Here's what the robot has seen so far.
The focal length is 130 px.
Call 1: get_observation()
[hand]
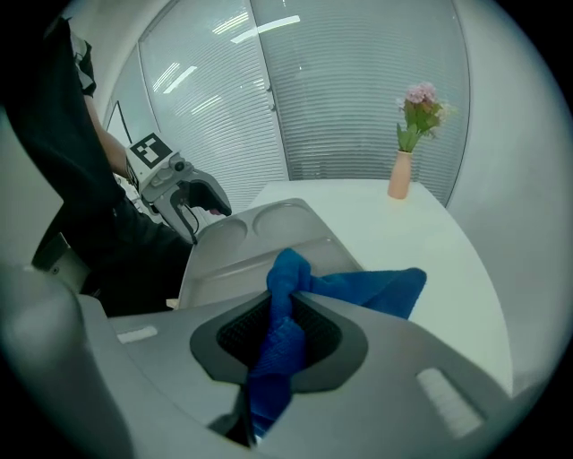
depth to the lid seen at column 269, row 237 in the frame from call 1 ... 15.7cm
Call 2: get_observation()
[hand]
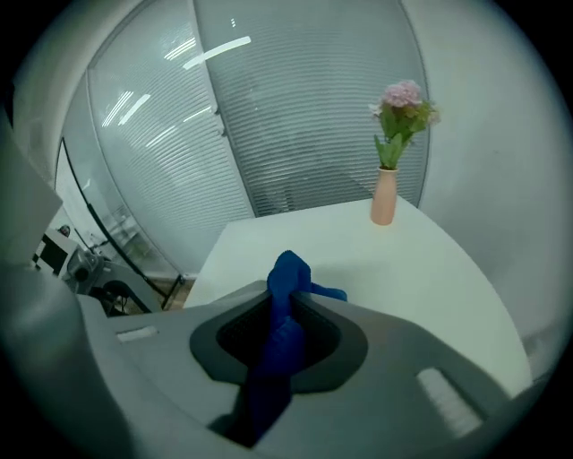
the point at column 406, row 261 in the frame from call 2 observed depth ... 19.3cm
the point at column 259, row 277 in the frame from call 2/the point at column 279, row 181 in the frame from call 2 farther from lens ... The point at column 279, row 181 in the frame from call 2
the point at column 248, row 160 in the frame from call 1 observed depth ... 83.9cm
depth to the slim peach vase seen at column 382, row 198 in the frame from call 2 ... 25.4cm
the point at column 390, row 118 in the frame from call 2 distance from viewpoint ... 17.8cm
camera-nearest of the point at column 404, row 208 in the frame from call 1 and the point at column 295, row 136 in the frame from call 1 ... The point at column 404, row 208 in the frame from call 1
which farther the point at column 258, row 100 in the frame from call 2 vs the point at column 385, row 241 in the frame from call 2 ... The point at column 258, row 100 in the frame from call 2
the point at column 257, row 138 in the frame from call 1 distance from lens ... 72.7cm
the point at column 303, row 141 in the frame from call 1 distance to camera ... 67.3cm
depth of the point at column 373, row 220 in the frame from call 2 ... 29.6cm
